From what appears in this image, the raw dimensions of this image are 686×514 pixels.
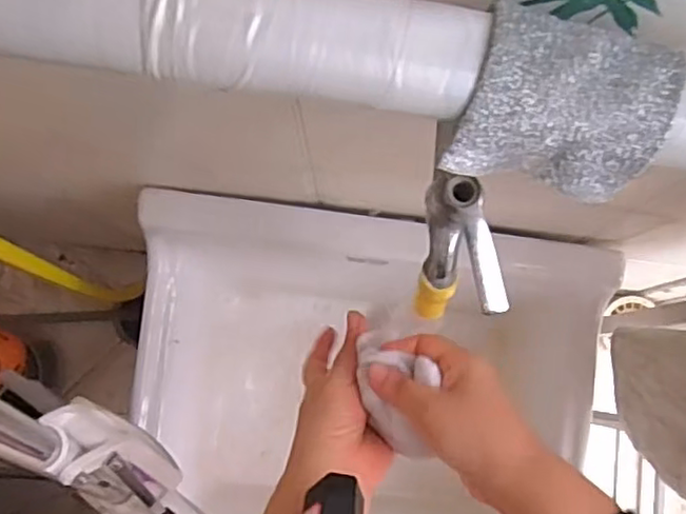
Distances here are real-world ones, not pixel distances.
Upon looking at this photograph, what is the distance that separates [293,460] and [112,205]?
665mm

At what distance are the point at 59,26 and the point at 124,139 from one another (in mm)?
732

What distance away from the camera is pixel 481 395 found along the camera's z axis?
0.401m

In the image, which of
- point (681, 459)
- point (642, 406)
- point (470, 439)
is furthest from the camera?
point (642, 406)

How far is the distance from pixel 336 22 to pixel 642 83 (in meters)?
0.128

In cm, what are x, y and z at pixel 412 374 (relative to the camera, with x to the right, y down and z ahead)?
(4.5, 7.6, 43.4)

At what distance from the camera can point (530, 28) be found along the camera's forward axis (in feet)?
0.905

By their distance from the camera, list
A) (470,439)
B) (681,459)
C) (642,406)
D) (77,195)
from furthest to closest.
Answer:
(77,195)
(642,406)
(681,459)
(470,439)

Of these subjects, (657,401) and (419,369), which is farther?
(657,401)

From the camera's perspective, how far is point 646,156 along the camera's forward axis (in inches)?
11.36

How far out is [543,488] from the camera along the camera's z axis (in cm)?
36.4

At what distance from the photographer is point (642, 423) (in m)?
0.707

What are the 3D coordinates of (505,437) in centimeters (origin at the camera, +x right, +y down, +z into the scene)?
(9.5, 10.6, 38.4)

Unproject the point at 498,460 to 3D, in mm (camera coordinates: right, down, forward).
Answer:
(91, 119, 380)

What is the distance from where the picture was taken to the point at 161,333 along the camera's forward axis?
80.6 cm

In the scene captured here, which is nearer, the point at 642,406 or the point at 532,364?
the point at 642,406

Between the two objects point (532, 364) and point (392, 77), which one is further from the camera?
point (532, 364)

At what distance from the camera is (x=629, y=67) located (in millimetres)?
280

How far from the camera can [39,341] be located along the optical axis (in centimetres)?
122.2

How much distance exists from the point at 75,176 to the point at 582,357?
69.4 cm

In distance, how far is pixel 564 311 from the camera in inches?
30.76

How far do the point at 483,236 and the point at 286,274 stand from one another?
70.5 cm

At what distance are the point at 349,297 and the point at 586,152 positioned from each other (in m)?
0.729
